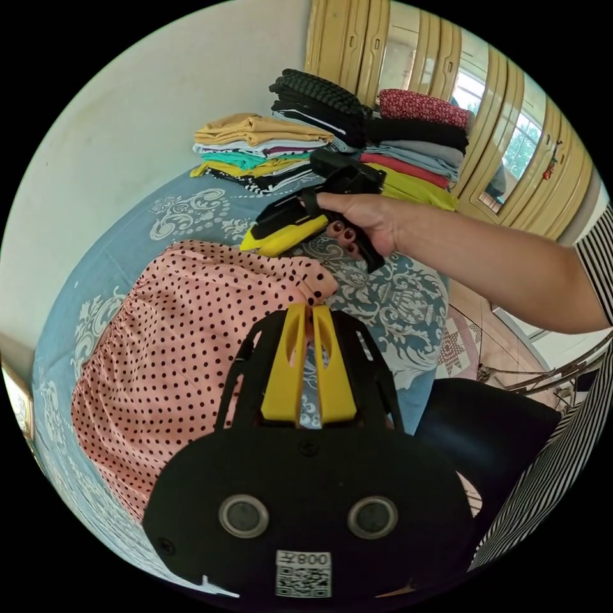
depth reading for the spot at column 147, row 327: 30 cm
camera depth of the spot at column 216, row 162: 53 cm
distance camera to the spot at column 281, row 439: 5 cm
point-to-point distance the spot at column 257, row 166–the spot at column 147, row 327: 61 cm
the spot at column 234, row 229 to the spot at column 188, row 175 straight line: 58 cm
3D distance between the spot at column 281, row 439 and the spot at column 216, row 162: 90 cm
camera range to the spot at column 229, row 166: 52 cm
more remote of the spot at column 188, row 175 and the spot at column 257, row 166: the spot at column 188, row 175
